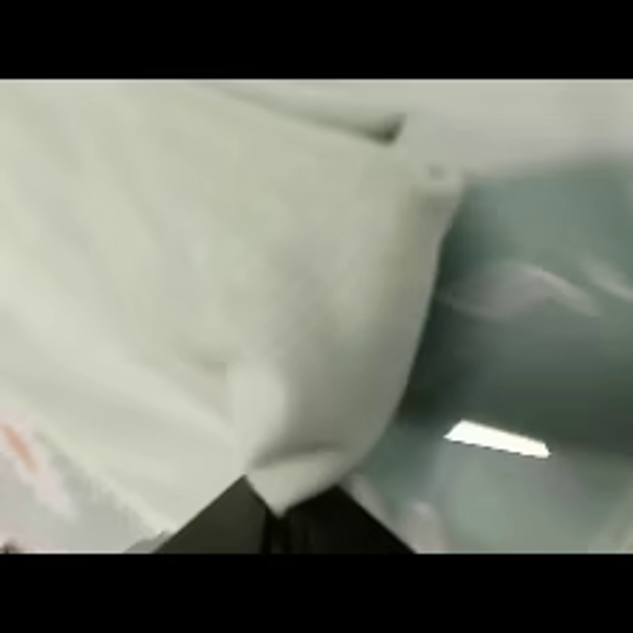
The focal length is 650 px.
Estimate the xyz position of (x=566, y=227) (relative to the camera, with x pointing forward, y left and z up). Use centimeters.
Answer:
(11.1, -5.0, 2.1)

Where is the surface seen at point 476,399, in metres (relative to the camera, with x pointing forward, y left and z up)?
(0.144, -0.045, -0.011)

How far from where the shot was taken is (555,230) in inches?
4.42

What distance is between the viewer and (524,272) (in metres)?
0.120

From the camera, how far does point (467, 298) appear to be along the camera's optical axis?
13.2 centimetres

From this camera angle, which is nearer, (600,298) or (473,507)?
(600,298)

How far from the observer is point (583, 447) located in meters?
0.131

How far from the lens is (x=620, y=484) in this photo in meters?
0.129

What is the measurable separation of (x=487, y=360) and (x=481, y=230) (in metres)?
0.029

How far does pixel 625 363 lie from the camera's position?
0.115m

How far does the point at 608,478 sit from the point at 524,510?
25 millimetres

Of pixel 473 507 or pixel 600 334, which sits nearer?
pixel 600 334

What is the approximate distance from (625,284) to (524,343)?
2.4cm

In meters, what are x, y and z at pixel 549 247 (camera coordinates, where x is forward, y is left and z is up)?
(0.114, -0.048, 0.018)

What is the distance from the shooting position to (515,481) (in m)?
0.148

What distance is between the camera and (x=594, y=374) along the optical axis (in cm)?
12.1

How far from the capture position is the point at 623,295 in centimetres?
10.9

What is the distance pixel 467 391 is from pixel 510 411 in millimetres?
10

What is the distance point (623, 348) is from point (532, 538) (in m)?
0.059
